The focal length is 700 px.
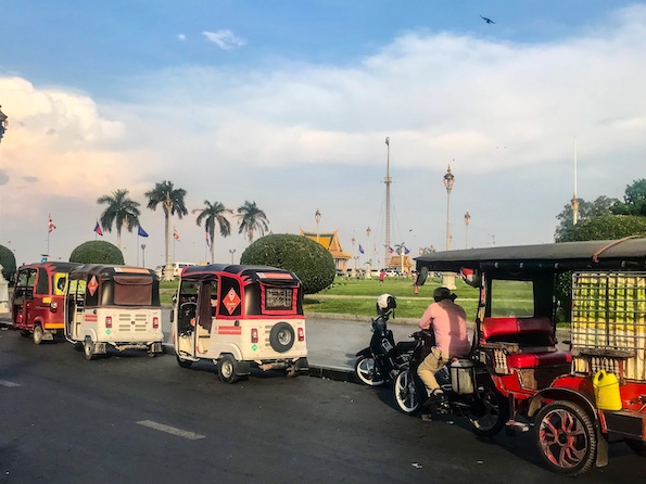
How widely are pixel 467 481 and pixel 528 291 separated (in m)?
2.92

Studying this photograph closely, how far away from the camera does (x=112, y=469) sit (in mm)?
6984

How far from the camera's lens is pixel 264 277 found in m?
12.9

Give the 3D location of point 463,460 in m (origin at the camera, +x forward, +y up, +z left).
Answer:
(7.36, -2.33, -1.49)

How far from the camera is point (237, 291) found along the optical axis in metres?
12.9

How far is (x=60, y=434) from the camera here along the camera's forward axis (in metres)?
8.55

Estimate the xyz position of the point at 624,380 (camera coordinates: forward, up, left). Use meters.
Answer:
(6.37, -1.29, -2.81)

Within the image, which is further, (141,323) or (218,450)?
(141,323)

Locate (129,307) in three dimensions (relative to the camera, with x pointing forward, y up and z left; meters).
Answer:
(16.40, -1.52, 4.44)

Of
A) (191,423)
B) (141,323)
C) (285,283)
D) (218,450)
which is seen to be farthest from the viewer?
(141,323)

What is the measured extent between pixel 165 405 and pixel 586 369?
634cm

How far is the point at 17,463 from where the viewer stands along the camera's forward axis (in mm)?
7196

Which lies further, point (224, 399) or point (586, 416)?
point (224, 399)

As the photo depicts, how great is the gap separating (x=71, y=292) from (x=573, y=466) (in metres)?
14.4

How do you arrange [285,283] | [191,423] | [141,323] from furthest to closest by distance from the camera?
[141,323] → [285,283] → [191,423]

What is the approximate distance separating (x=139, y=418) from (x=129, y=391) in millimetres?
2434

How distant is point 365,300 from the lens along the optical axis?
111 feet

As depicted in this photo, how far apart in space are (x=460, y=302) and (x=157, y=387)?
69.6ft

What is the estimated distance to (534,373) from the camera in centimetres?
779

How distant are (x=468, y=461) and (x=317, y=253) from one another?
2276 centimetres

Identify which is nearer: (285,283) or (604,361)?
(604,361)

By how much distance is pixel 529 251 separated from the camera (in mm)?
7512

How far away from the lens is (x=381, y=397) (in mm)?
11363
